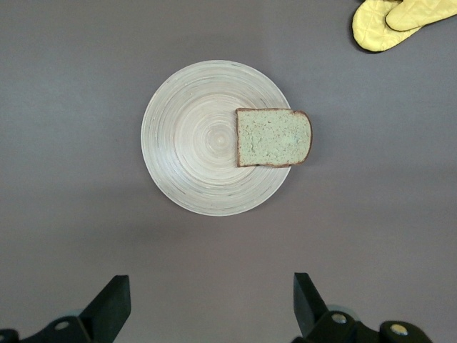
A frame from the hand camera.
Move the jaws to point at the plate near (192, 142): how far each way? 6.9 cm left and 9.2 cm up to line up with the plate near (192, 142).
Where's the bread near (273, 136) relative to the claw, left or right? Confirmed: right.
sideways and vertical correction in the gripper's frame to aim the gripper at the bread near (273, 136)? The alignment correction needed for the bread near (273, 136) in the end effector's frame is 9.0 cm right and 10.1 cm up.
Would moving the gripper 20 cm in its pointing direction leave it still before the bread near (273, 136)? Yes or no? yes
